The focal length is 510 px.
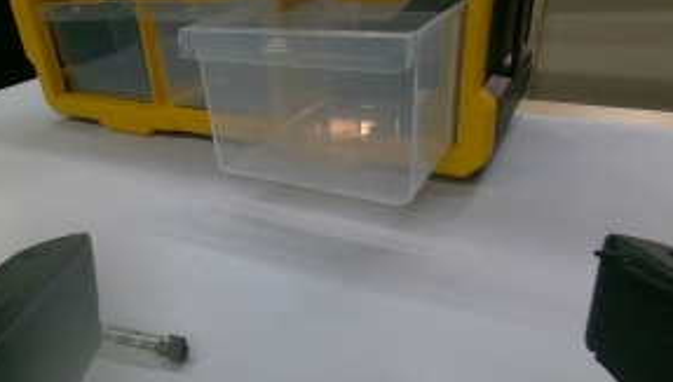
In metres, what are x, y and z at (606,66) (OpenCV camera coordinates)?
(0.353, -0.163, 0.709)

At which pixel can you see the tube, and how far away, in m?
[141,340], 0.191 m

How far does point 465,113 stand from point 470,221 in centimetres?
6.0

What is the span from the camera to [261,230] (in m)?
0.274

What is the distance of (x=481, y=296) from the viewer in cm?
22.1

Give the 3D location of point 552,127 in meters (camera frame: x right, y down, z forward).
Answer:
(0.158, -0.046, 0.391)

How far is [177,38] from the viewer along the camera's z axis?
373 mm

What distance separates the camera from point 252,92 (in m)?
0.252

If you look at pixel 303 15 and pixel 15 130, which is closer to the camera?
pixel 303 15

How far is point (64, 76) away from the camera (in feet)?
1.478

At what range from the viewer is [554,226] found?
10.63 inches

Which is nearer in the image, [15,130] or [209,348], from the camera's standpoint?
[209,348]

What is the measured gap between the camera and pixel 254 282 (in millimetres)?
233

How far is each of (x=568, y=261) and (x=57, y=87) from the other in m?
0.434

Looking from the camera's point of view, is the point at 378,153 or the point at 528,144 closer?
the point at 378,153

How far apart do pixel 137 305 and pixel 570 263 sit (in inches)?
7.82

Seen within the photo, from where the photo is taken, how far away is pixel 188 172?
0.345 meters

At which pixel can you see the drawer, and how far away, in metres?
[327, 113], 0.238 metres

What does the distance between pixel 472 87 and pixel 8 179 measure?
317 millimetres
